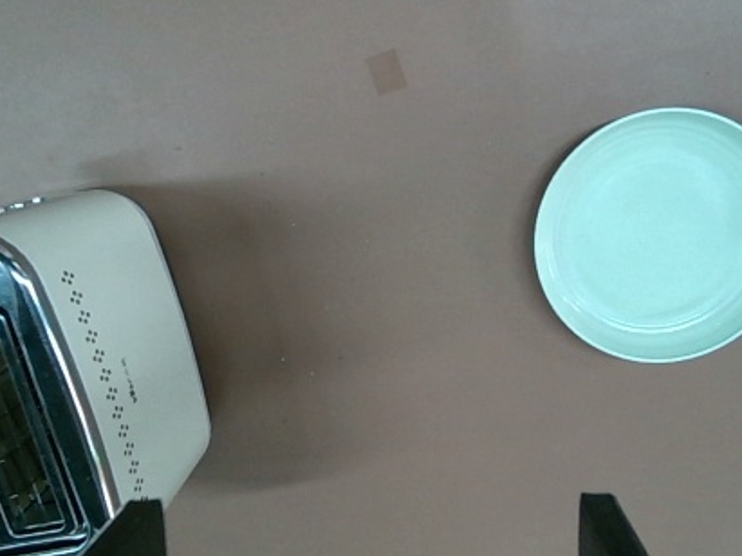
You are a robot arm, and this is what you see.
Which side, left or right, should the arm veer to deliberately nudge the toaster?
Left.
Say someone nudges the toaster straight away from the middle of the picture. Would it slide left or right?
Left.
